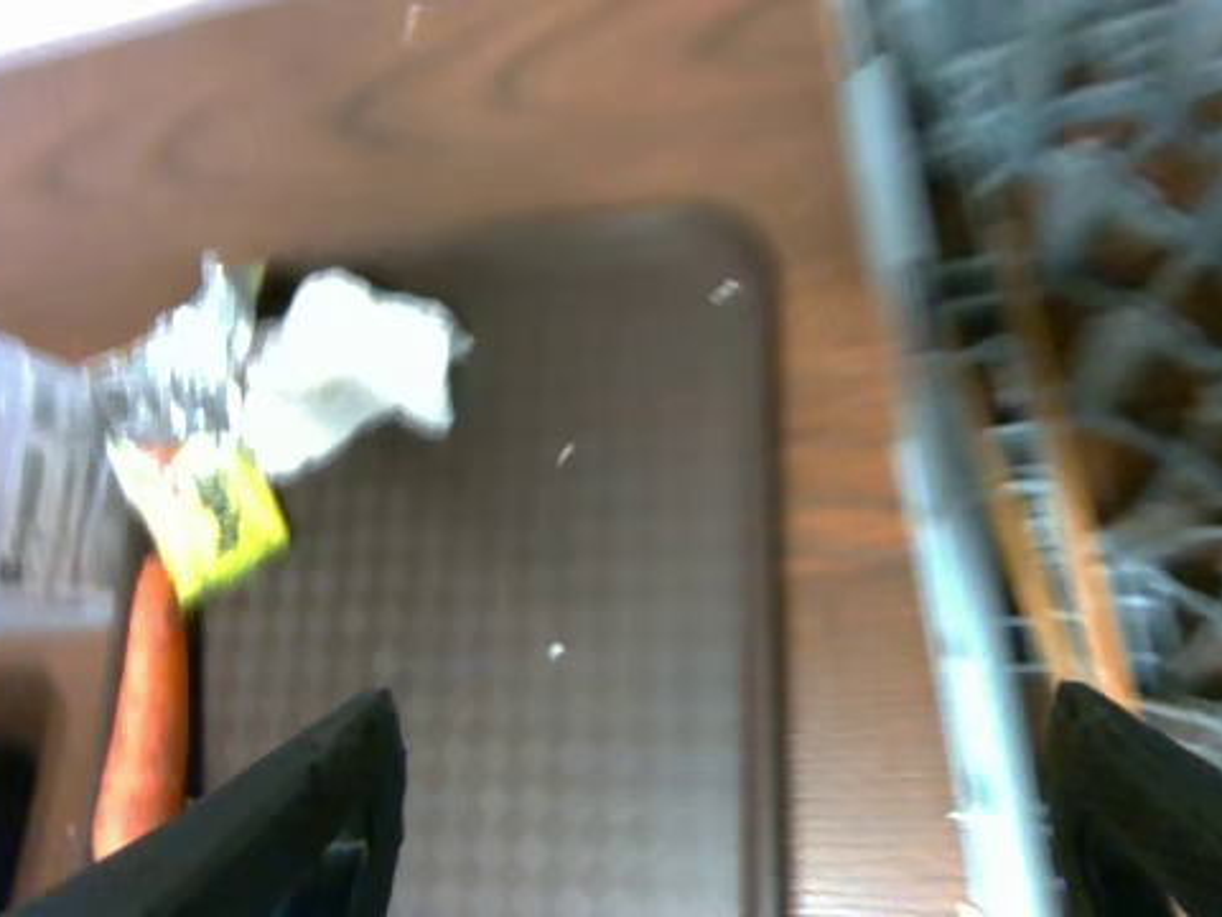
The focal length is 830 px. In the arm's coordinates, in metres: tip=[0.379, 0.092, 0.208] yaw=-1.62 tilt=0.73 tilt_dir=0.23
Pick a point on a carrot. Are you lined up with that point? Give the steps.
Carrot: pixel (146, 760)
Spot straight below the gripper: (874, 704)
Gap right in the image ~ -0.297 m
Gap up in the image ~ -0.026 m
Image right, in the arm's axes = (cos(yaw), sin(yaw)) = (cos(-1.62), sin(-1.62)) = (-0.049, -0.999)
Image up, in the arm's axes = (-sin(yaw), cos(yaw)) = (0.999, -0.049)
Move = gap right * image right + gap up * image up = -0.297 * (-0.049, -0.999) + (-0.026) * (0.999, -0.049) = (-0.011, 0.298) m
New position = tip + move = (0.379, 0.092) + (-0.011, 0.298) = (0.368, 0.390) m
Length of the move = sqrt((-0.011)**2 + 0.298**2) = 0.298 m
Lined up (within 0.02 m)? 0.298 >= 0.02, so no
